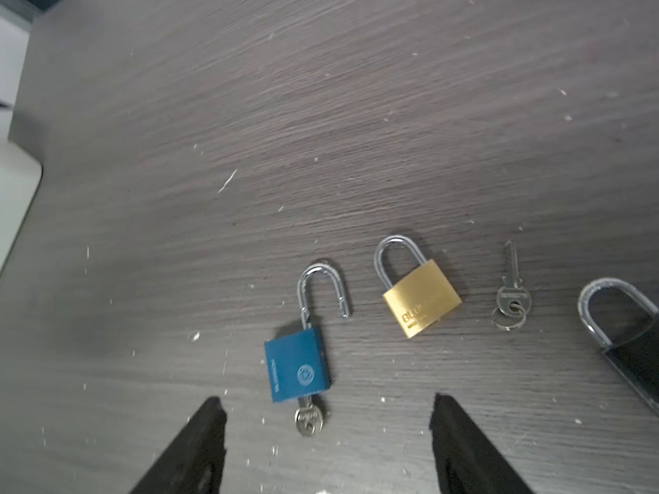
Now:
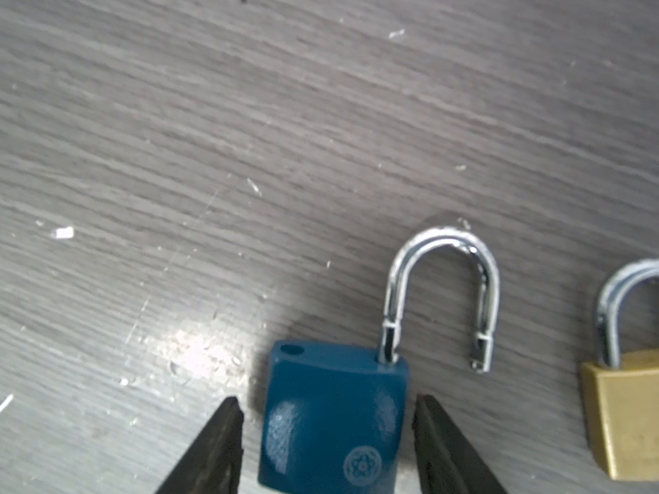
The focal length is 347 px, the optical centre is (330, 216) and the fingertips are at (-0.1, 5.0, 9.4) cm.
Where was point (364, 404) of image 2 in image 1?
[298, 347]
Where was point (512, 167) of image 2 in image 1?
[333, 231]
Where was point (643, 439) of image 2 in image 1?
[410, 313]
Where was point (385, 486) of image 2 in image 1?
[319, 381]
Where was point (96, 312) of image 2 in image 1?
[211, 364]
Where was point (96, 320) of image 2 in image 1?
[211, 368]
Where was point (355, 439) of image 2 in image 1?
[299, 364]
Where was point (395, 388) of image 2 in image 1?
[312, 336]
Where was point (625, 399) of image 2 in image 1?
[396, 300]
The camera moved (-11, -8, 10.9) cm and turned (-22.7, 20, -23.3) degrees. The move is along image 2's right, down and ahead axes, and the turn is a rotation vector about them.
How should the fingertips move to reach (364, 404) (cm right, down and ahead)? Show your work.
Match in image 1: (298, 347)
Lens distortion: small
With the camera's turn undone = (298, 347) rotated by (22.7, -20, 23.3) degrees = (148, 162)
Parallax in y = 162 - 404 = -242 px
Pixels from centre = 162 - 216 = -54 px
Depth = (focal length · move down - pixels from centre · move ahead) / parallax = (347 · (-8) - (-54) · 10.9) / (-242) = (-2776 - (-588.6)) / (-242) = -2187.4 / (-242) = 9.0 cm
Right of the camera ≈ 0.9 cm
Down from the camera ≈ 4.6 cm
From the fingertips = (right, down, depth) - fingertips = (0.9, 4.6, 9.0) - (-0.1, 5.0, 9.4) = (1.0, -0.4, -0.4) cm
Would the fingertips close on that exact spot? yes
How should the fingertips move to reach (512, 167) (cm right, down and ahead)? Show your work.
Match in image 1: (333, 231)
Lens distortion: small
With the camera's turn undone = (333, 231) rotated by (22.7, -20, 23.3) degrees = (229, 60)
Parallax in x = 229 - 512 = -283 px
Pixels from centre = 229 - 330 = -101 px
Depth = (focal length · move right - pixels from centre · move ahead) / parallax = (347 · (-11) - (-101) · 10.9) / (-283) = (-3817 - (-1100.9)) / (-283) = -2716.1 / (-283) = 9.6 cm
Right of the camera = (x - centre x) · depth / focal length = (512 - 330) · 9.6 / 347 = 5.0 cm
Down from the camera = (y - centre y) · depth / focal length = (167 - 216) · 9.6 / 347 = -1.4 cm
From the fingertips = (right, down, depth) - fingertips = (5.0, -1.4, 9.6) - (-0.1, 5.0, 9.4) = (5.1, -6.4, 0.2) cm
Would the fingertips close on that exact spot? no
